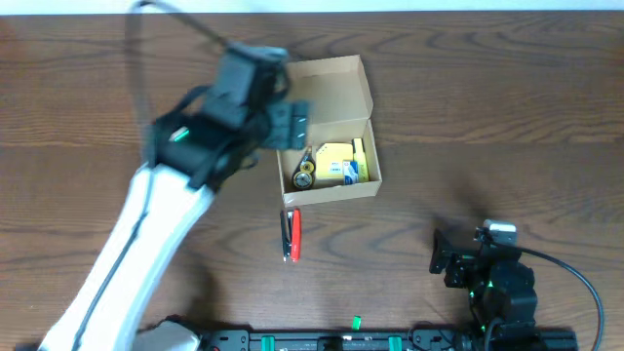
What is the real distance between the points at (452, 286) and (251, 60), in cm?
51.8
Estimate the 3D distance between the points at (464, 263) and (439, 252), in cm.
4.3
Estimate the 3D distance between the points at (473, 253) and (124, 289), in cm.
54.1
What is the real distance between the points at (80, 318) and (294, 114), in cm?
34.9
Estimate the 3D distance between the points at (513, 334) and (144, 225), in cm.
51.5
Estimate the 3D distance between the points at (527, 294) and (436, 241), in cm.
22.3
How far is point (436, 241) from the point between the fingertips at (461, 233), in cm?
5.6
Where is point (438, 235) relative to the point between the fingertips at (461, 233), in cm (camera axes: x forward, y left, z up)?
-3.3, 5.2, 0.1
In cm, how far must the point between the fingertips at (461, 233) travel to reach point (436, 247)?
6.2
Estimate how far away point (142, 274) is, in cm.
39.7
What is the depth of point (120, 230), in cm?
40.4
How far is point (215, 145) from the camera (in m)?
0.418
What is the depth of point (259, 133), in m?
0.532
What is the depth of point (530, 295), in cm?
57.8
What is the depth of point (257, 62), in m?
0.454
